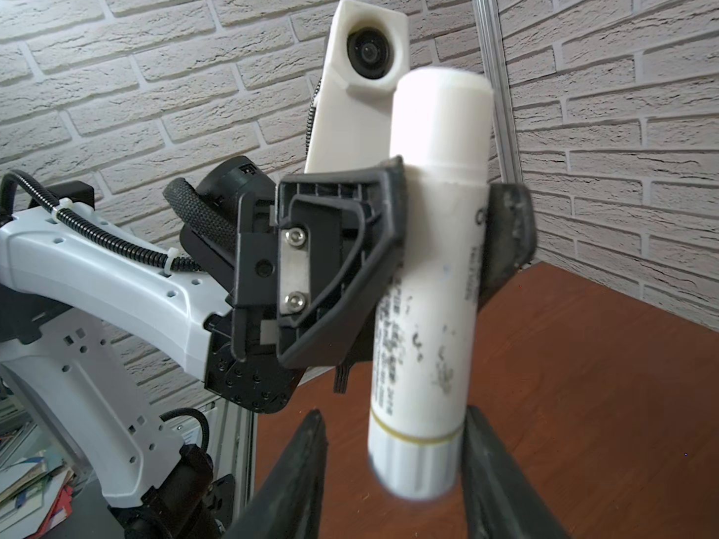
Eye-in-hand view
whats the distance to the white cylindrical stick @ [431, 280] from the gripper fingers

My estimate: 4.9 centimetres.

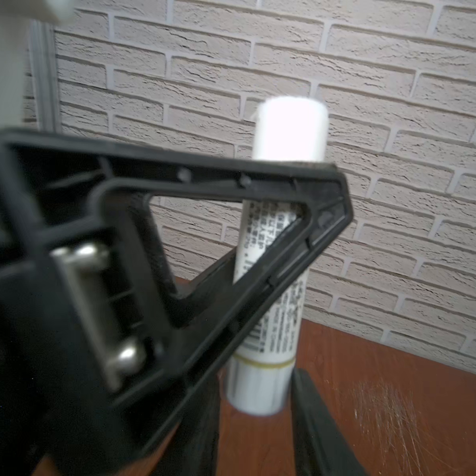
whats the distance to the white stick @ [288, 132] from the gripper fingers

My estimate: 8.0 centimetres.

